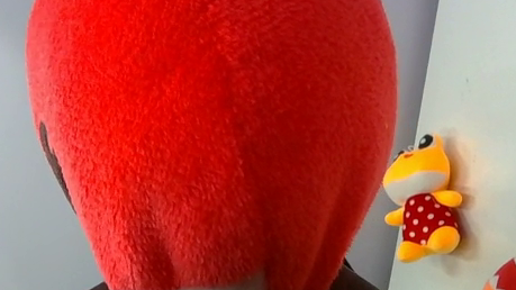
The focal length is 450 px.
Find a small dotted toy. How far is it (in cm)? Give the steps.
Pixel: (417, 177)
Edges: (404, 151), (438, 253)
Size in pixels = sqrt((438 - 404)^2 + (253 - 151)^2) = 108 px
Actual size ≈ 16.5 cm
Depth = focal length * actual size / size in pixels = 450 * 16.5 / 108 = 68.8 cm
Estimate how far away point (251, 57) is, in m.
0.07
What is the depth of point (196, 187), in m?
0.07
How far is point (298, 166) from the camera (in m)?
0.07
